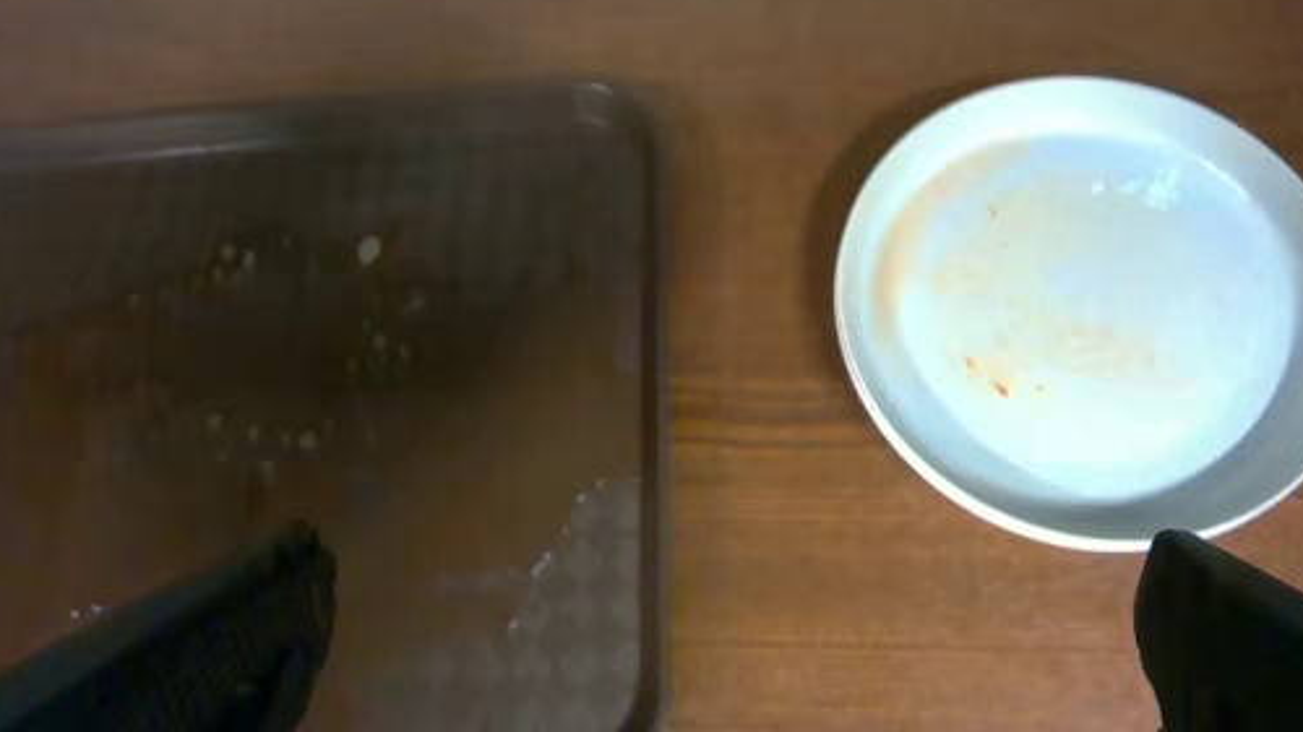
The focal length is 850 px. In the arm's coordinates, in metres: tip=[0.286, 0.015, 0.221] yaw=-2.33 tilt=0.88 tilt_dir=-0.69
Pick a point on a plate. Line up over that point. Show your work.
Plate: at (1098, 303)
Where the gripper would land: (783, 635)
Gap right in the image ≈ 0.127 m
Gap up in the image ≈ 0.120 m
Image right, in the arm's axes = (cos(yaw), sin(yaw)) = (cos(-2.33), sin(-2.33)) = (-0.688, -0.725)
Image up, in the arm's axes = (-sin(yaw), cos(yaw)) = (0.725, -0.688)
Move = gap right × image right + gap up × image up = 0.127 × (-0.688, -0.725) + 0.120 × (0.725, -0.688) = (0.000, -0.175) m
New position = tip + move = (0.286, 0.015) + (0.000, -0.175) = (0.286, -0.160) m
Length of the move = √(0.000² + (-0.175)²) = 0.175 m
Lined up before moving (within 0.02 m)? 0.175 ≥ 0.02, so no
